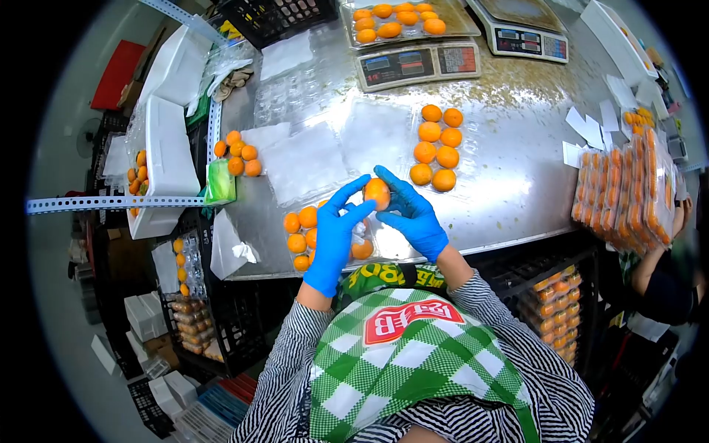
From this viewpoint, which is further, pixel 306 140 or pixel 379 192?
pixel 306 140

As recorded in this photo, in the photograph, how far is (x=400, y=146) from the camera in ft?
1.694

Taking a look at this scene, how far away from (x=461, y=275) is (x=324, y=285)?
0.208 meters

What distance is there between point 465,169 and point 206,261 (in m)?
0.807

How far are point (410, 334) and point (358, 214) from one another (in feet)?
0.589

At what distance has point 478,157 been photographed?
49.0 centimetres

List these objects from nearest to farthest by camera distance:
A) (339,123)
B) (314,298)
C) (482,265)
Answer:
(314,298)
(339,123)
(482,265)

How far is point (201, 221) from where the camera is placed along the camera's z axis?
593 mm

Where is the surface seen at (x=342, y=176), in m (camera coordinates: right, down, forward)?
(-0.065, -0.113, 0.529)

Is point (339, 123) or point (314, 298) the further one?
point (339, 123)

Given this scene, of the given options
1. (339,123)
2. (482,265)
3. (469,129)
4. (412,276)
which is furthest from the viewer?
(482,265)

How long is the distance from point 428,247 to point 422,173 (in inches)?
8.27

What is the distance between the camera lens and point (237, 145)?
0.565m

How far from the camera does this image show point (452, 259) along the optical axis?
32.9 cm

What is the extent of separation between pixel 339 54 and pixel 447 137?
434 mm

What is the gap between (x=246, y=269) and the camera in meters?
0.613

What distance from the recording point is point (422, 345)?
16.7 cm

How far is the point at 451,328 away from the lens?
0.655 ft

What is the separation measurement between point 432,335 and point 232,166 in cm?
66.5

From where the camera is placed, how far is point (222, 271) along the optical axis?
0.632m

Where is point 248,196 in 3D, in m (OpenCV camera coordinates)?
(-0.375, -0.084, 0.622)

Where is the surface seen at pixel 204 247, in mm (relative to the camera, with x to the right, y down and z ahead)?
(-539, 75, 590)

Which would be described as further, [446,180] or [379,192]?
[446,180]
